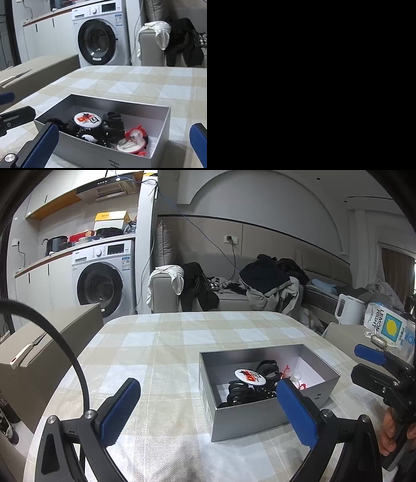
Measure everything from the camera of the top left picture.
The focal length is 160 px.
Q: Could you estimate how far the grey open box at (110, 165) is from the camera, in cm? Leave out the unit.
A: 16.3
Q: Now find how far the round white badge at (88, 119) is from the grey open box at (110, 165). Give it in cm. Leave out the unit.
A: 9.3
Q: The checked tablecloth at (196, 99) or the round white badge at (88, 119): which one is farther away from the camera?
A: checked tablecloth
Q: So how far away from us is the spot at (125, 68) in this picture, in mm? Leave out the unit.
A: 602
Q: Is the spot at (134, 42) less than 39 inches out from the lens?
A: no
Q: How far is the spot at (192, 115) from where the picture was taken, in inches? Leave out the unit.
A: 10.5
